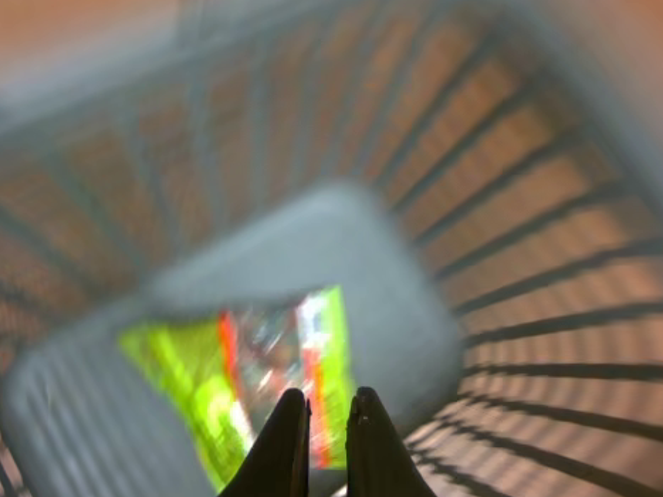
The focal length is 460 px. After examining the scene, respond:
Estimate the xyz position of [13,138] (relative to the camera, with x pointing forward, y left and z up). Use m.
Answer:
(0.194, 0.137, 0.047)

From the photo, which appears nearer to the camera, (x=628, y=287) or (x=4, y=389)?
(x=628, y=287)

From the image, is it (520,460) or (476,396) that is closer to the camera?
(520,460)

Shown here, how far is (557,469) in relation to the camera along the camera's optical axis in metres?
0.239

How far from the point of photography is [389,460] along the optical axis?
6.5 centimetres

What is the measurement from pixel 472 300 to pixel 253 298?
0.186m

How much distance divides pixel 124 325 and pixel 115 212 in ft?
0.421

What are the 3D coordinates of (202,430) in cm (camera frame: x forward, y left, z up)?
(35.8, 10.1, -14.3)

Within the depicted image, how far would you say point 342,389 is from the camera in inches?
14.98

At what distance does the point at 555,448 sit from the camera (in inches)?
10.00

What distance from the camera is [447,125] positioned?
0.319 meters

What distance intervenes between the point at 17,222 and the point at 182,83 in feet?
0.375

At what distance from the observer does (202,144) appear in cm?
26.9

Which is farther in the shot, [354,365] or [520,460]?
[354,365]

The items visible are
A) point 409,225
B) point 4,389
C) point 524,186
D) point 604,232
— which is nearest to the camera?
point 604,232

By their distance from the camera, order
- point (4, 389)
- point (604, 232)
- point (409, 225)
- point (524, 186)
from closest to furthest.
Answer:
1. point (604, 232)
2. point (524, 186)
3. point (4, 389)
4. point (409, 225)

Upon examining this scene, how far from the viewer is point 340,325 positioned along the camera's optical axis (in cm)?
39.7

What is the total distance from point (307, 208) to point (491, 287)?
171 millimetres

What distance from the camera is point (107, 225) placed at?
281mm

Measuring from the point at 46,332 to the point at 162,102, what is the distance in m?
0.226

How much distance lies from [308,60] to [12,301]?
9.37 inches

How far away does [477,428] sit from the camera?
0.315 m

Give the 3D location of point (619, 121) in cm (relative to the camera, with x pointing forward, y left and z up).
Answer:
(22.6, -14.1, 6.2)
